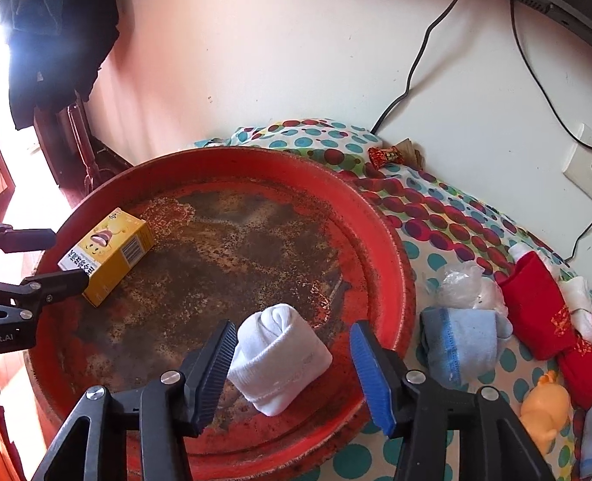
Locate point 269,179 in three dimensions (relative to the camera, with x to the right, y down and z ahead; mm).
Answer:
(-30, -71, 307)

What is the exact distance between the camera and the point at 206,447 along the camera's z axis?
0.389 ft

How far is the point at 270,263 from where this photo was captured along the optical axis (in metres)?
0.225

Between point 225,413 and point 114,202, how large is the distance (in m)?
0.249

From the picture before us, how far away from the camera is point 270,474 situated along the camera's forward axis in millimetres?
87

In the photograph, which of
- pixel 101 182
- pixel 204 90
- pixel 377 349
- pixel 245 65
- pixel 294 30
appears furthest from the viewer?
pixel 101 182

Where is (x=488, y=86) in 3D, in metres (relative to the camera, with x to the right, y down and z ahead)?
(0.253, -0.208, 0.240)

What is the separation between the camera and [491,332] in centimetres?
13.6

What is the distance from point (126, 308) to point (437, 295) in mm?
254

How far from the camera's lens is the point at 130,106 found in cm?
93.0

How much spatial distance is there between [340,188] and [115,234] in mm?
215

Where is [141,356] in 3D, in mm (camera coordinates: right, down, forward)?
(-111, 81, 156)

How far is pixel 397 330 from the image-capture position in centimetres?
14.8

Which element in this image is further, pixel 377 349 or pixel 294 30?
pixel 294 30

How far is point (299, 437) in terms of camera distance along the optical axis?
12.7 centimetres

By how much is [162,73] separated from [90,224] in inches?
28.07

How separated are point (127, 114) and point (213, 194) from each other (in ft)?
3.748

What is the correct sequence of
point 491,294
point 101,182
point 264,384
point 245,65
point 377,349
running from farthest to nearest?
1. point 101,182
2. point 245,65
3. point 491,294
4. point 264,384
5. point 377,349

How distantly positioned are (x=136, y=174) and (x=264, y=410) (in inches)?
10.74

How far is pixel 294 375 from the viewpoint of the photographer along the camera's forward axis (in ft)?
0.418

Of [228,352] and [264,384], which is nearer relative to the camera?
[228,352]

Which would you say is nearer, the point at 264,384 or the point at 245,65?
the point at 264,384

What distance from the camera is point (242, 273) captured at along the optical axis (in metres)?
0.216
